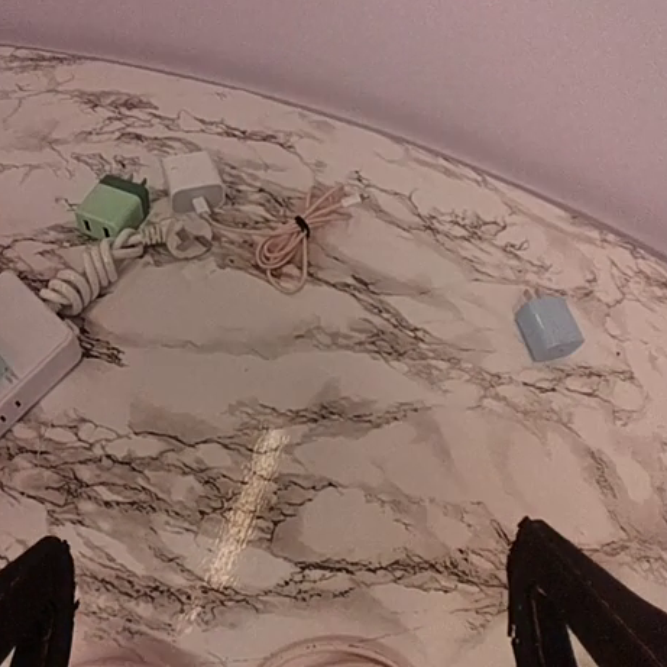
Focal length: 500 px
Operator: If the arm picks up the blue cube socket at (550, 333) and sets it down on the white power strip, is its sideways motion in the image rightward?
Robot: no
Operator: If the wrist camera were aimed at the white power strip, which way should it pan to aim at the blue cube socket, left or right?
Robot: right
